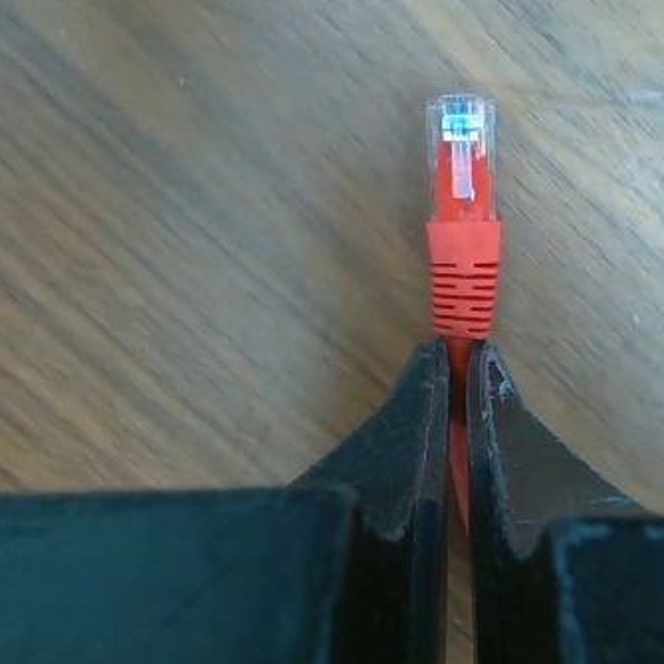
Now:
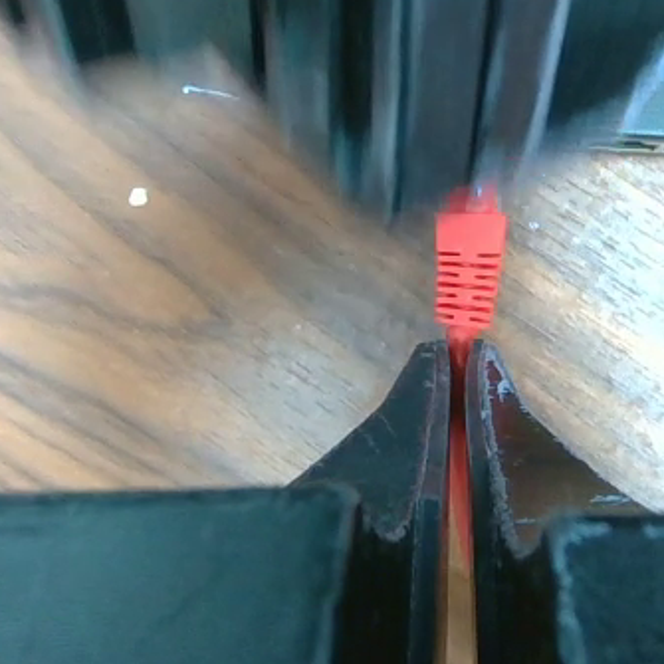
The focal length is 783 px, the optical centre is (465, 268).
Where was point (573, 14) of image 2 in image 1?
moved
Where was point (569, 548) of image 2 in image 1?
on the gripper
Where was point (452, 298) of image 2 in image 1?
moved
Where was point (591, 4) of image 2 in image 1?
moved
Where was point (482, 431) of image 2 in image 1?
on the gripper
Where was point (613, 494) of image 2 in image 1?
on the gripper
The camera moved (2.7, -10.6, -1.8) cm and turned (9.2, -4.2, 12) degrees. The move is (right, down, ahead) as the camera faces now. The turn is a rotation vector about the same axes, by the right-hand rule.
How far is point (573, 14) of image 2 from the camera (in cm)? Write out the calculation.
Same point in image 1: it moved, so can't triangulate
Depth ≈ 6.1 cm
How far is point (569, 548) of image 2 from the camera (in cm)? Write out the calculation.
Same point in image 1: it moves with the camera, so can't triangulate
Depth ≈ 3.5 cm
